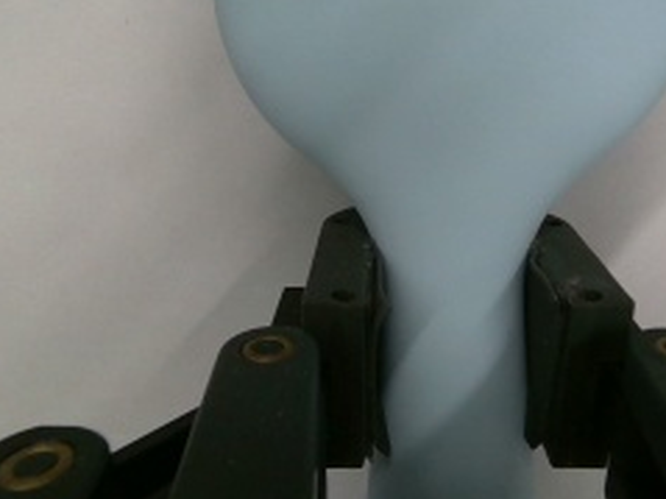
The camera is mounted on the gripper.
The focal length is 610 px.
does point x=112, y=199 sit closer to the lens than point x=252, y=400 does No.
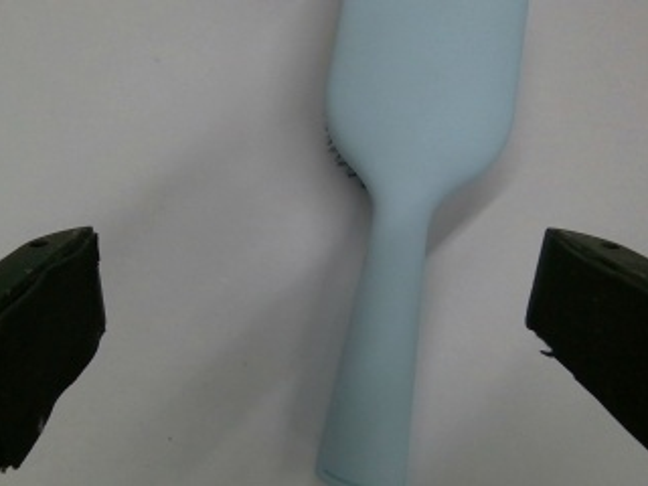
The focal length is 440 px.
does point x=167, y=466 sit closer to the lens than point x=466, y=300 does Yes.
